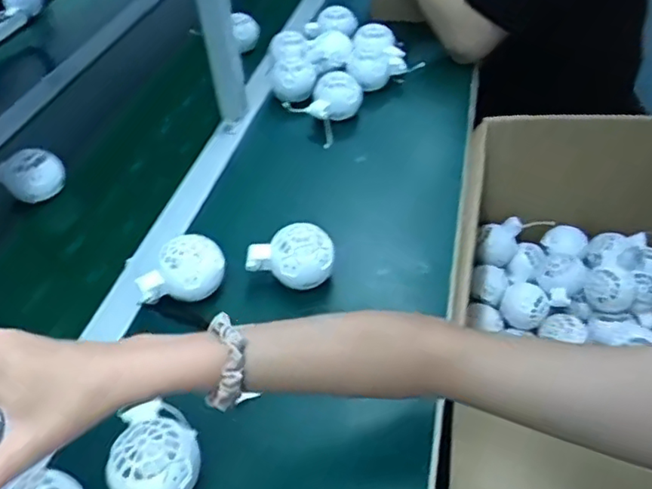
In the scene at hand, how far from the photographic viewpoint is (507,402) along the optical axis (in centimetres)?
37.6

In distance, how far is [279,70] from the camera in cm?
81.4

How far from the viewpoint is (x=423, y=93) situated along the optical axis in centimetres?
79.9

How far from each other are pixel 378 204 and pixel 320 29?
342 millimetres

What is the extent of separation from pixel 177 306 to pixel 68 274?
0.492ft

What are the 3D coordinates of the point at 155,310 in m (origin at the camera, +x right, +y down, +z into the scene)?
(-0.165, 0.064, 0.583)

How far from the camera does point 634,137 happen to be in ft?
2.475

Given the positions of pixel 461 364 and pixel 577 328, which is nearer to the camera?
pixel 461 364

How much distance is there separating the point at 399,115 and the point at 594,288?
336mm

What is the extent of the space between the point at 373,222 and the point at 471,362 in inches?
14.89

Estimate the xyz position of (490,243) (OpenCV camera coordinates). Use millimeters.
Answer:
(235, -2, 856)

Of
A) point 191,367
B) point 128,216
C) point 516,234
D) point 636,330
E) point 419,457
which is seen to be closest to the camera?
point 191,367

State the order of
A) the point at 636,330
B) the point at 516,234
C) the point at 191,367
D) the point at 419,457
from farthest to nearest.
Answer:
1. the point at 516,234
2. the point at 636,330
3. the point at 419,457
4. the point at 191,367

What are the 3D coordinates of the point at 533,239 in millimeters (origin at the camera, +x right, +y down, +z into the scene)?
(294, -7, 853)

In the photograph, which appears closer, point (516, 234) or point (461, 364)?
point (461, 364)

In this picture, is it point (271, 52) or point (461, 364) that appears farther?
point (271, 52)

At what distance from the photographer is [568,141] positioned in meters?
0.763

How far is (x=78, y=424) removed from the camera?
0.347 metres

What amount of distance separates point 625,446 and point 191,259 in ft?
1.272

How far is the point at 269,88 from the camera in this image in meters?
0.802

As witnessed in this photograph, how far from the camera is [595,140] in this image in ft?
2.503

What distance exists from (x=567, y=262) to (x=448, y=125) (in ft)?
0.794

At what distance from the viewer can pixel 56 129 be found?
0.829 m
